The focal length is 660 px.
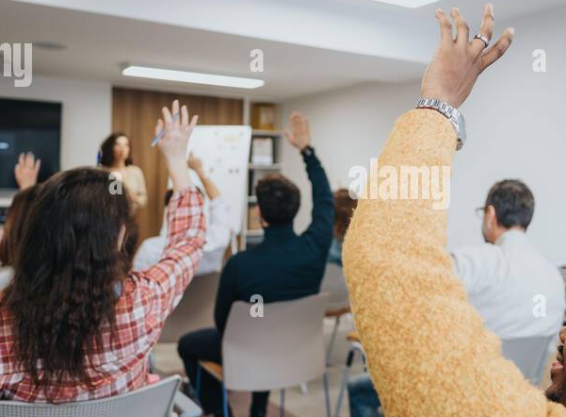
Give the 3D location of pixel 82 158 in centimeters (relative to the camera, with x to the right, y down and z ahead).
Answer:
(-220, -55, 804)

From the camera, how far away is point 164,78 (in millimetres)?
7395

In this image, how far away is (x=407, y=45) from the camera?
221 inches

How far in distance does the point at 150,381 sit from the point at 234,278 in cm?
116

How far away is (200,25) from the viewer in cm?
483

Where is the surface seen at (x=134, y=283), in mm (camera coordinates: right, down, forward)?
(-427, 224, 2066)

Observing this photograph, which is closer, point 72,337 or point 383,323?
point 383,323

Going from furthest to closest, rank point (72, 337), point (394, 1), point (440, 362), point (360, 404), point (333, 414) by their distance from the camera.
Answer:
1. point (394, 1)
2. point (333, 414)
3. point (360, 404)
4. point (72, 337)
5. point (440, 362)

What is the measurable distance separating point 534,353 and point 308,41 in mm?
3315

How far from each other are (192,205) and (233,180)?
474 cm

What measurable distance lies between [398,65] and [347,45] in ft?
2.23

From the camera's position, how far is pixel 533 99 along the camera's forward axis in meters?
5.22

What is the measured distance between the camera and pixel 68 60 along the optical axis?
21.4ft

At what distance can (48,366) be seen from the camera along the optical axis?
1.88m

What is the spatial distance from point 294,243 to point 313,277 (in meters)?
0.21

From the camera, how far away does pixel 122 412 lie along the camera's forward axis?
1866mm

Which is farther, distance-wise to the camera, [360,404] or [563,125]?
[563,125]

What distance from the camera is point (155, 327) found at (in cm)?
210

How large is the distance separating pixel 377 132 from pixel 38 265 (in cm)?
561

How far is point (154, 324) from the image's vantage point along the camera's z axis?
82.2 inches

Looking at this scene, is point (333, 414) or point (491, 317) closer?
point (491, 317)

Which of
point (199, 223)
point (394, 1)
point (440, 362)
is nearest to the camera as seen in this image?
point (440, 362)

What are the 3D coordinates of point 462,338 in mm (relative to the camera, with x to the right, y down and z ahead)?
(181, 131, 647)
